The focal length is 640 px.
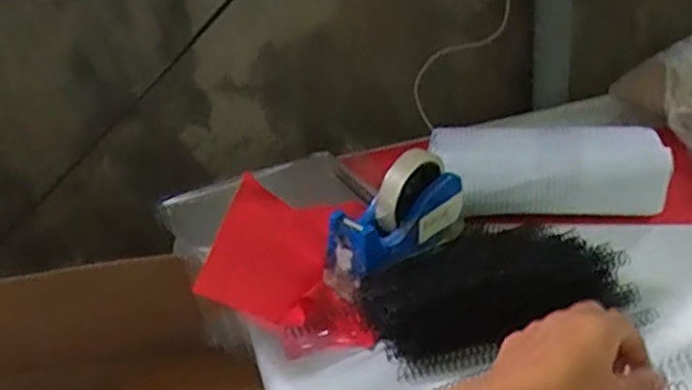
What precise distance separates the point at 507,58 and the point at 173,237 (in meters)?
0.625

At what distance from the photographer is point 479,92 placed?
1.092 metres

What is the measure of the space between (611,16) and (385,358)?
821 millimetres

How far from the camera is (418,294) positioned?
52.5 centimetres

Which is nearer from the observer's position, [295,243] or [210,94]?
[295,243]

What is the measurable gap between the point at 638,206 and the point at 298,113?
51.8 centimetres

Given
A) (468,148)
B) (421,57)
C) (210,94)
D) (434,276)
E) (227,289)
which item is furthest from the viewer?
(421,57)

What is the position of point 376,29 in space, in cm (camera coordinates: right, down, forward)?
(4.7, -25.4, 98.0)

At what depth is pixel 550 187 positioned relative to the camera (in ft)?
2.266

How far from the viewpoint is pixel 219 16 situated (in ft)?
2.425

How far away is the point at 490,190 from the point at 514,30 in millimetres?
471

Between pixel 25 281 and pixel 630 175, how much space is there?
623mm

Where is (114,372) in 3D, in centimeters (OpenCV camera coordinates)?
(-26.8, 20.5, 74.0)

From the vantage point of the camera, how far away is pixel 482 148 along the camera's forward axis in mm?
710

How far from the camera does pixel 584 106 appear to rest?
975 millimetres

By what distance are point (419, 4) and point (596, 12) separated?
320mm

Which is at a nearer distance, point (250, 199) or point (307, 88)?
point (250, 199)

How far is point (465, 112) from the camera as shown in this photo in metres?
1.100

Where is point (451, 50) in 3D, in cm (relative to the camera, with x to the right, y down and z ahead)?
(17.1, -23.3, 103.5)

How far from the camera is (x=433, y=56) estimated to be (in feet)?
3.374

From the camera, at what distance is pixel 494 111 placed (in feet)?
3.669

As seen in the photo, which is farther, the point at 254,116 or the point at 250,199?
the point at 254,116

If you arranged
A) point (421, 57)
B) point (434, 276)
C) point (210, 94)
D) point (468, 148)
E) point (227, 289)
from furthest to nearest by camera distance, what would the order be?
point (421, 57), point (210, 94), point (468, 148), point (227, 289), point (434, 276)
